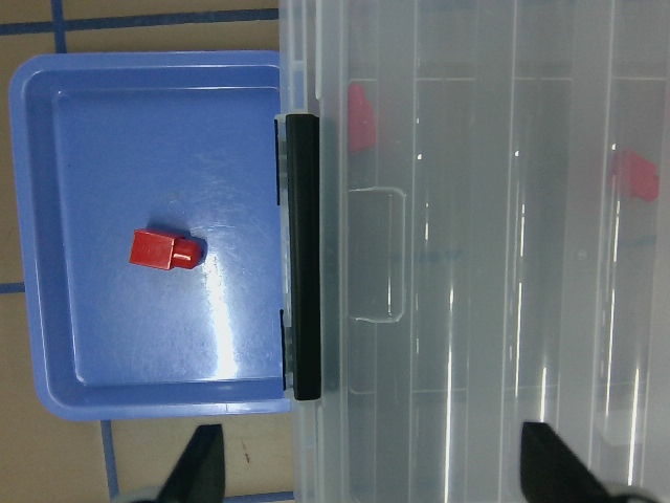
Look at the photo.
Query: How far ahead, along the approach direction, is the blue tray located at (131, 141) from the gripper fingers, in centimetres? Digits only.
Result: 31.0
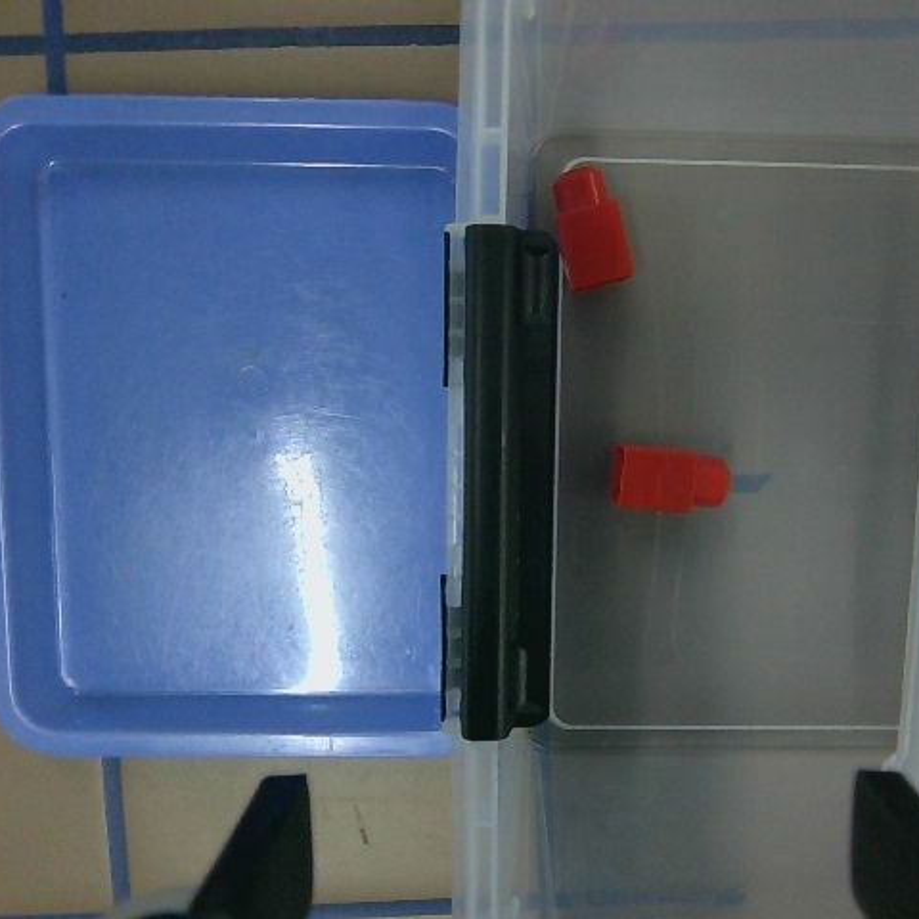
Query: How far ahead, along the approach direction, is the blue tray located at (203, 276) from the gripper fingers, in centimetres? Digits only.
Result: 31.7
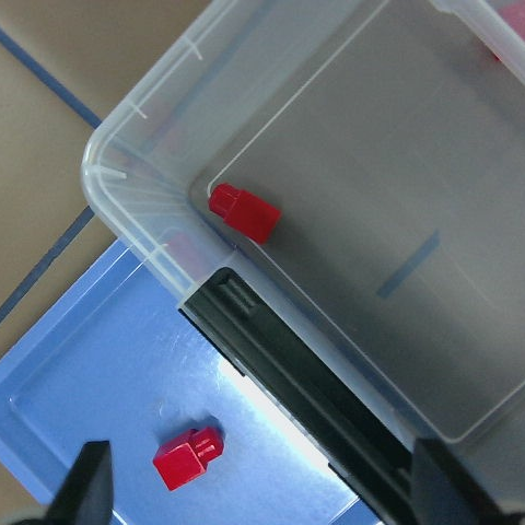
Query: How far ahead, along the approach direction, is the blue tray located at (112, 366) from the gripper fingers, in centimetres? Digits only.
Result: 29.6
